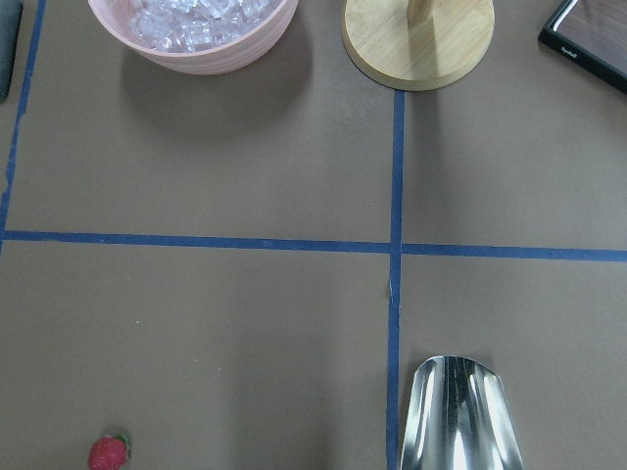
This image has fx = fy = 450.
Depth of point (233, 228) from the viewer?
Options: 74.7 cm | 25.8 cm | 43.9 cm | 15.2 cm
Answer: 43.9 cm
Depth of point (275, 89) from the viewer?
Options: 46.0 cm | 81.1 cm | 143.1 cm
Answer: 46.0 cm
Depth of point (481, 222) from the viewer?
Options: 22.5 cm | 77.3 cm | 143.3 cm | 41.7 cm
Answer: 41.7 cm
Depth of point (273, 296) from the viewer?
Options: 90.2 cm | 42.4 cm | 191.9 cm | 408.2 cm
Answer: 42.4 cm
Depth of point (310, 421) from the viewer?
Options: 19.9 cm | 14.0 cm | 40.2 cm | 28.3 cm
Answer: 40.2 cm
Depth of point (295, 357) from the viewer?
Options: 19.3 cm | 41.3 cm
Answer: 41.3 cm
